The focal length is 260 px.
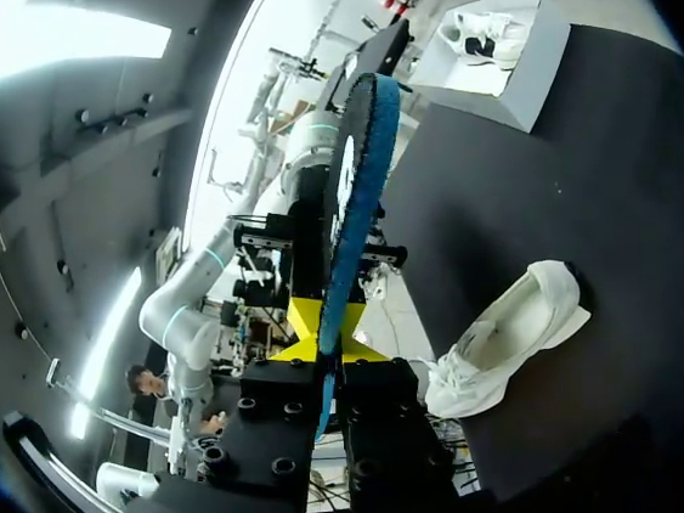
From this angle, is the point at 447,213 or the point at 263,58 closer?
the point at 447,213

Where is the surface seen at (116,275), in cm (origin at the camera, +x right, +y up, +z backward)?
(-360.1, -36.6, -293.1)

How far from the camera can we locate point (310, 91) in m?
3.445

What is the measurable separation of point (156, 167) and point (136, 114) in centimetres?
139.6

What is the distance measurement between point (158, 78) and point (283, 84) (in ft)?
8.164

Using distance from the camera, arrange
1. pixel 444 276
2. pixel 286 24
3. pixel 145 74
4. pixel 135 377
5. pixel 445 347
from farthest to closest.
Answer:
pixel 286 24, pixel 145 74, pixel 135 377, pixel 444 276, pixel 445 347

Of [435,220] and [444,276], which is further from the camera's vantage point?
[435,220]

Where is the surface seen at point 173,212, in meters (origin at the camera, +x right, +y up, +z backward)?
(-3.471, 0.878, -4.424)

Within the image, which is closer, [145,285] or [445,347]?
[445,347]

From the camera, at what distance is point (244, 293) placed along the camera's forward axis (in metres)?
2.875

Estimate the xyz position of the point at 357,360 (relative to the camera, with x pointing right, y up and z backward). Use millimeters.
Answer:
(6, -40, -93)

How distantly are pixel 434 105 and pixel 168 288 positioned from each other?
846mm

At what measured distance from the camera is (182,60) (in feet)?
8.672

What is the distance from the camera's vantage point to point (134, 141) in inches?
84.25

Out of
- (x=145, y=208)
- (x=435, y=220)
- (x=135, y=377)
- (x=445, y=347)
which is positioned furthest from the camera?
(x=145, y=208)

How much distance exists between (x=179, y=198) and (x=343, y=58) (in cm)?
400.7

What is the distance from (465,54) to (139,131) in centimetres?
346.8

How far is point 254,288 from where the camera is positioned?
9.614ft

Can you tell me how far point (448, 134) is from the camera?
1.736 ft

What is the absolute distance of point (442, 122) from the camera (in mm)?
557

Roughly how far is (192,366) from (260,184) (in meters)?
1.553

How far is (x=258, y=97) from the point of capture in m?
1.227

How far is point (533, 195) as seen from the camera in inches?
12.07
